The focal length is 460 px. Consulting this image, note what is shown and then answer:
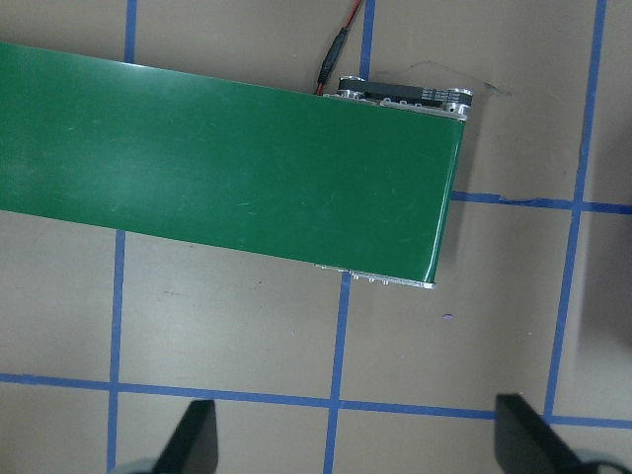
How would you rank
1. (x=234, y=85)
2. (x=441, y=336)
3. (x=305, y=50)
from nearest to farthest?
(x=234, y=85) → (x=305, y=50) → (x=441, y=336)

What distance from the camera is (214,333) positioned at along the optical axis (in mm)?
502

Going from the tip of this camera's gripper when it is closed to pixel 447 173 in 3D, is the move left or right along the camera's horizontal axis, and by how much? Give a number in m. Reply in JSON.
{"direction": "right", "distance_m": 0.103}

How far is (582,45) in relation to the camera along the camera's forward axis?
47.3 cm

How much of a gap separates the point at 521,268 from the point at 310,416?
0.937 feet

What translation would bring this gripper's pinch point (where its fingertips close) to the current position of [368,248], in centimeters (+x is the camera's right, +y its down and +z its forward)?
(3.2, -4.7, 26.1)

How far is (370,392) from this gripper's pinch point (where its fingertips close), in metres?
0.372

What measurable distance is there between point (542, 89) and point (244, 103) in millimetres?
310

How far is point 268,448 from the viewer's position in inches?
20.33

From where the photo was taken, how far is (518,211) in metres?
0.491

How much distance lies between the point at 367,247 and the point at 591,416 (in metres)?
0.341

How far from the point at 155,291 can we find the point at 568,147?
469 millimetres

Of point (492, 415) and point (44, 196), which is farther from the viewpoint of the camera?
point (492, 415)

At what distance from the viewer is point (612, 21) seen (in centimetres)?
47.1

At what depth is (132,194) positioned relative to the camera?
419mm

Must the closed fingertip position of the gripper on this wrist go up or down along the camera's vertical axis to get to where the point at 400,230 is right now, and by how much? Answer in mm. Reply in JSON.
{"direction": "up", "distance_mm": 63}

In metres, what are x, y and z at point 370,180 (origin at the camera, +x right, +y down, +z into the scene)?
(0.044, -0.049, 0.416)

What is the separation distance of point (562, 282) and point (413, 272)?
19.6cm

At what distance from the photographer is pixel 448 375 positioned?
1.669 ft

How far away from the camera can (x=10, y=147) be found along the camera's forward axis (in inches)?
16.41

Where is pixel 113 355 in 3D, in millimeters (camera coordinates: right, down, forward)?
(-231, 135, 504)

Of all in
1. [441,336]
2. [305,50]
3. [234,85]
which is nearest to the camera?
[234,85]

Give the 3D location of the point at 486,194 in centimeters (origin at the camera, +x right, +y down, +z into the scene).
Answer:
(17.6, -4.3, 48.9)

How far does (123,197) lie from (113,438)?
0.941 feet

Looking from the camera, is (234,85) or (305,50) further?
(305,50)

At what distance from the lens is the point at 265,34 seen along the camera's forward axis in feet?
1.542

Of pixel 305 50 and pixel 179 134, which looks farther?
pixel 305 50
